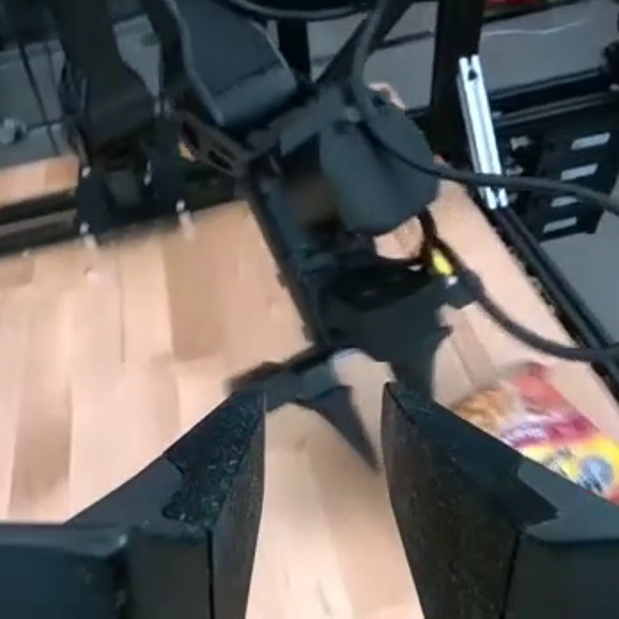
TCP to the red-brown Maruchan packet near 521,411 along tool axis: 0.261 metres
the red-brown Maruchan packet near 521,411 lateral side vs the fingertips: right
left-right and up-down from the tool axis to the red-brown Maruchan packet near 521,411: right by 0.169 metres, then down by 0.155 metres
